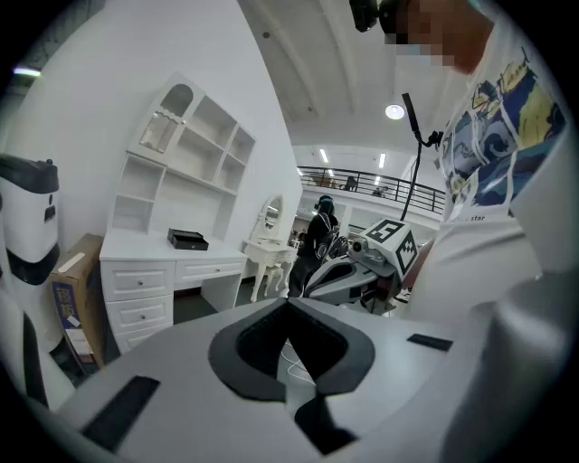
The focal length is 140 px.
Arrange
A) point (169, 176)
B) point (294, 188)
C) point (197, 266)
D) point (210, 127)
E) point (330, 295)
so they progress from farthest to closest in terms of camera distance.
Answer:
1. point (294, 188)
2. point (210, 127)
3. point (169, 176)
4. point (197, 266)
5. point (330, 295)

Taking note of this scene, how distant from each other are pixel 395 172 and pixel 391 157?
0.60 metres

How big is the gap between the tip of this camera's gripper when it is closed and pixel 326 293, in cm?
8.6

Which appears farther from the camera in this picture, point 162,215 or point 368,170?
point 368,170

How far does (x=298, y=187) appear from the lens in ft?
9.28

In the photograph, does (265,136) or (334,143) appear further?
(334,143)

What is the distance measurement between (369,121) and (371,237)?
5.49 m

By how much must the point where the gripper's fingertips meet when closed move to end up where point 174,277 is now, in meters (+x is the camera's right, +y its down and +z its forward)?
(-0.655, 0.204, 0.506)

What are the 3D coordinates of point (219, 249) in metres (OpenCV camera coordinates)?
(-0.577, 0.145, 1.059)

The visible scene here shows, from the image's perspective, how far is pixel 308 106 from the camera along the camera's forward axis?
3680 mm

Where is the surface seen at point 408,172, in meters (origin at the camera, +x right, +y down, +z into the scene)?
(4.626, -2.307, 4.020)

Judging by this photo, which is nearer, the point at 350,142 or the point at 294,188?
the point at 294,188

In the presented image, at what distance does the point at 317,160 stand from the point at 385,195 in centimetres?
307.4

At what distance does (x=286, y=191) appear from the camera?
8.099 feet

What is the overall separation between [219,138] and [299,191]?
207.6 cm

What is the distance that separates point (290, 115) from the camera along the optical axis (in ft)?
12.98

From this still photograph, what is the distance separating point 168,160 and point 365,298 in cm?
118.7

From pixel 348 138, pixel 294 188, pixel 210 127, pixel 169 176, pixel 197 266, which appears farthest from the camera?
pixel 348 138

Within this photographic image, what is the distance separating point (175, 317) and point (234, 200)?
4.297 ft

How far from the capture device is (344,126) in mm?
3825

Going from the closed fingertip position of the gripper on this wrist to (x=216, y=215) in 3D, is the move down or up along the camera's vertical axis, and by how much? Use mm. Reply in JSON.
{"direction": "up", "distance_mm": 230}

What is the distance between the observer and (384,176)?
3.81m

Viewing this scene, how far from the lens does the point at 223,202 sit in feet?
4.48

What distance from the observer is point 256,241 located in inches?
75.68

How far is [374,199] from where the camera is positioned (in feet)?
12.08

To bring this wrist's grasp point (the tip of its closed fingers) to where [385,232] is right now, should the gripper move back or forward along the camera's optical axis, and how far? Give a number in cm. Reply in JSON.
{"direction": "forward", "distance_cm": 9.9}

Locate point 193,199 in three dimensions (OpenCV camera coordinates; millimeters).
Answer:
(-900, -306, 1115)
